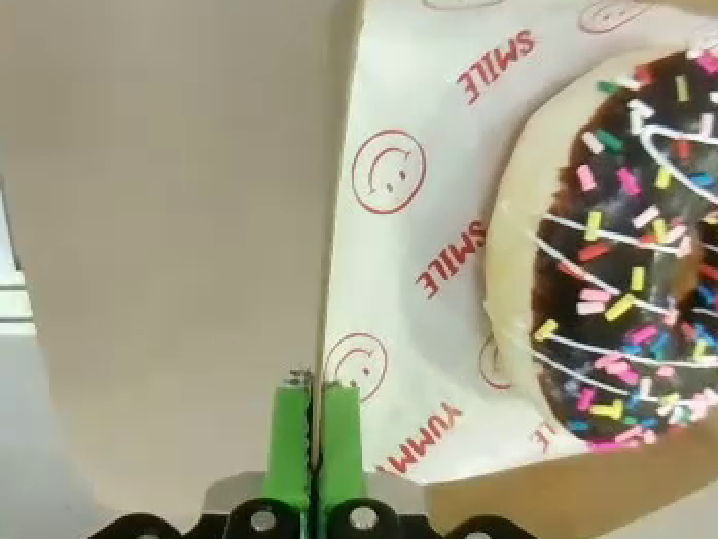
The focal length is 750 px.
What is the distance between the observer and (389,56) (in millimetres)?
166

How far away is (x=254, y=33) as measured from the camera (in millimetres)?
345

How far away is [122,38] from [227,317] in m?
0.164

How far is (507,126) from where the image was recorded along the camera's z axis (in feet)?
0.592

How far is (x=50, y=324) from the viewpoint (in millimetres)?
409

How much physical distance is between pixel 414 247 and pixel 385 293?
1.3 cm

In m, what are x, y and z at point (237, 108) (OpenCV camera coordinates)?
(-0.060, -0.080, 0.362)

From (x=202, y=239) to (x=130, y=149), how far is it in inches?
2.45

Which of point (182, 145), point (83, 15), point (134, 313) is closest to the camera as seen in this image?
point (83, 15)

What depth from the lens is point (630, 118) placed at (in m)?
0.166

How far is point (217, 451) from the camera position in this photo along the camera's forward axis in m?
0.457

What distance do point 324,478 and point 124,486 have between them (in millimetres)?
391

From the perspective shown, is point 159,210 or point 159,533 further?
point 159,210

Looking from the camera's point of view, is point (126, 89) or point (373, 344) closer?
point (373, 344)

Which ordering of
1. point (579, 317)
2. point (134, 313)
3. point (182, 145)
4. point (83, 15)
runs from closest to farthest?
point (579, 317) → point (83, 15) → point (182, 145) → point (134, 313)

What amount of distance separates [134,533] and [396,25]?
12.0 cm

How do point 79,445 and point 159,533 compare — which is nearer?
point 159,533

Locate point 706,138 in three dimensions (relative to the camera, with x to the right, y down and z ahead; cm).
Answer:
(8.7, -3.1, 17.1)

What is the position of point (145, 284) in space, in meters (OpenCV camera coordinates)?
(-0.118, 0.009, 0.402)

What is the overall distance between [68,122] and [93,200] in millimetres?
45

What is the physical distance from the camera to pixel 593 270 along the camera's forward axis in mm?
172

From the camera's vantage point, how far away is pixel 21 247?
386 millimetres

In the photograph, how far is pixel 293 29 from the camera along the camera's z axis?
346 millimetres
